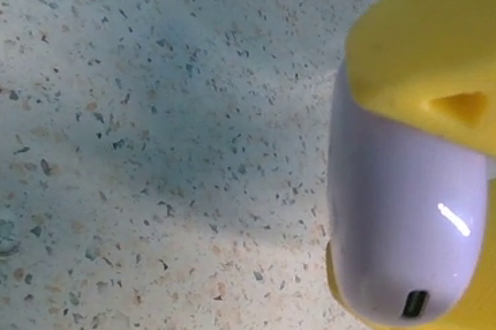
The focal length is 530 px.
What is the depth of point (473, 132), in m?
0.063
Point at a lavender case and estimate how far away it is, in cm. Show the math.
Pixel: (403, 224)
Edge pixels: (327, 187), (485, 215)
Span in pixels = √((485 - 327)² + (215 - 187)²) = 160 px
Real span ≈ 2.2 cm
Distance from the camera = focal length · real span / span in pixels = 530 · 2.2 / 160 = 7.3 cm
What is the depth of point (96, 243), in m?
0.125
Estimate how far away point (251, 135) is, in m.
0.181
